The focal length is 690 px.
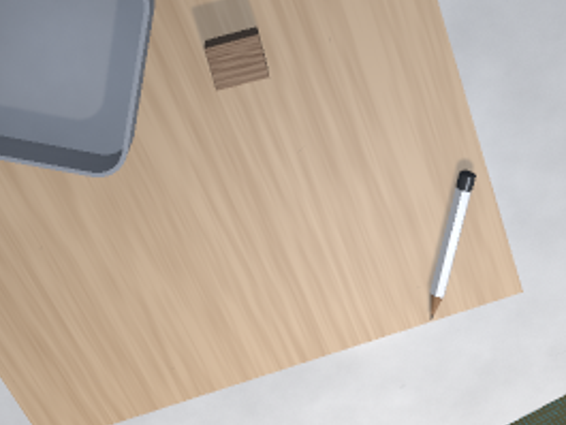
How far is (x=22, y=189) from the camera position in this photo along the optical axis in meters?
0.432

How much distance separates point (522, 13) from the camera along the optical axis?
40.5 centimetres

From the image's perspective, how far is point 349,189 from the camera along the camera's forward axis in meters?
0.447

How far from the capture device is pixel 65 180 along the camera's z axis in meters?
0.431

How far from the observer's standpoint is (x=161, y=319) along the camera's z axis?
1.585 feet

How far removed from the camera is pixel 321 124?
0.427 meters

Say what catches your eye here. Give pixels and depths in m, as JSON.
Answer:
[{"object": "pencil", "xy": [451, 238], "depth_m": 0.457}, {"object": "block", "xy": [236, 58], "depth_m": 0.383}, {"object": "tray", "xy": [41, 56], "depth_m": 0.392}]

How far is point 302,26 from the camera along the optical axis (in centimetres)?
39.8

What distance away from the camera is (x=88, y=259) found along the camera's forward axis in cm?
45.8
